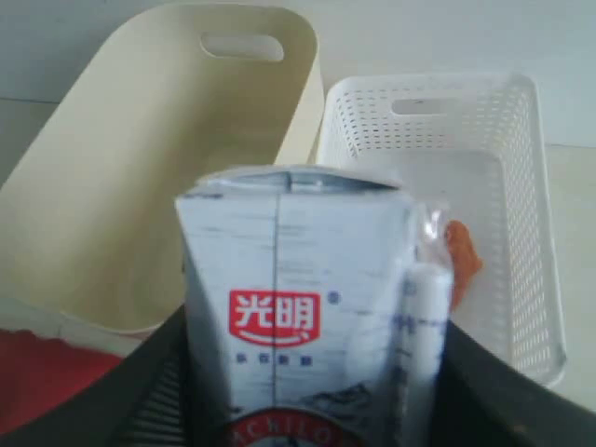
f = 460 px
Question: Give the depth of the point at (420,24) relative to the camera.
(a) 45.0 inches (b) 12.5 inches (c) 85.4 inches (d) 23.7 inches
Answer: (b)

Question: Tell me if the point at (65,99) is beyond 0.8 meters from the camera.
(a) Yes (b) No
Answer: (b)

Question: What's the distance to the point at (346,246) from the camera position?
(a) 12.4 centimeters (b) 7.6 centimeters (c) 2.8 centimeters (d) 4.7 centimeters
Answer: (b)

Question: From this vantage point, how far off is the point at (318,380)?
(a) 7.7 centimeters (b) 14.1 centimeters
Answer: (a)

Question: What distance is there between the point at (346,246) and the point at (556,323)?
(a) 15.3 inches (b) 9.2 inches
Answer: (b)

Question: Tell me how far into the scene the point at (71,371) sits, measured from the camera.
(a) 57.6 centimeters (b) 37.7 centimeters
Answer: (b)

